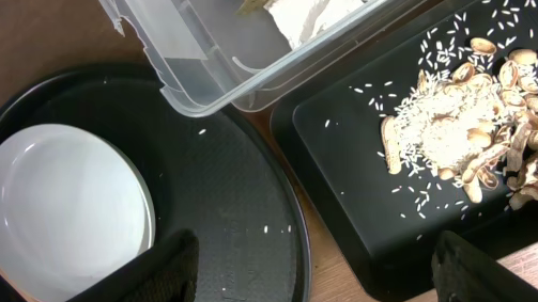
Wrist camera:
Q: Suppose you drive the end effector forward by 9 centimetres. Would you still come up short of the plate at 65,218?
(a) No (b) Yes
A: b
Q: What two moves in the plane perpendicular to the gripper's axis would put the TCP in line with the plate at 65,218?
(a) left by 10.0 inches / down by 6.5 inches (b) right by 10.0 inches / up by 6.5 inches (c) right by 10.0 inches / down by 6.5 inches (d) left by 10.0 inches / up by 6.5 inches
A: a
